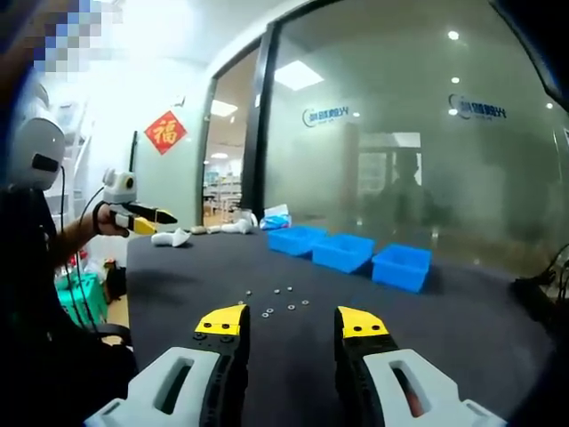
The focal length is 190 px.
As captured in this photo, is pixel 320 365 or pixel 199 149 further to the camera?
pixel 199 149

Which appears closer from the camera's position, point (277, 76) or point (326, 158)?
point (326, 158)

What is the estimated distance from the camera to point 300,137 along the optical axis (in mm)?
833

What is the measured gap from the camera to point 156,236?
1.585 ft

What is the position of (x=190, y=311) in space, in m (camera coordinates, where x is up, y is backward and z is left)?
(-0.134, -0.220, 0.149)

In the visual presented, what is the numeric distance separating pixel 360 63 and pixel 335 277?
2.760 ft

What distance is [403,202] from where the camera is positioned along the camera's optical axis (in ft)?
1.829

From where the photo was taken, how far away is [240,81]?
1253 mm

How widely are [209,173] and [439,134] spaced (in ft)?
5.838

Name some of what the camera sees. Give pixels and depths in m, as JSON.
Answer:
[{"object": "blue bins", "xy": [344, 252], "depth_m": 0.402}]

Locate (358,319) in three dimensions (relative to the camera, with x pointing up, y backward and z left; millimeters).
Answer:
(-52, -84, -34)

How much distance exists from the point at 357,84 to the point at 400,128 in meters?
0.272

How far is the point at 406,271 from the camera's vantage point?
0.996 feet

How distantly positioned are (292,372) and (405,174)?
2.062ft

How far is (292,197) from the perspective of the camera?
2.952 ft

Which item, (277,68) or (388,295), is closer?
(388,295)

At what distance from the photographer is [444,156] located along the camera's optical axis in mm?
433

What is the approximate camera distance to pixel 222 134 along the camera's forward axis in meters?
1.453
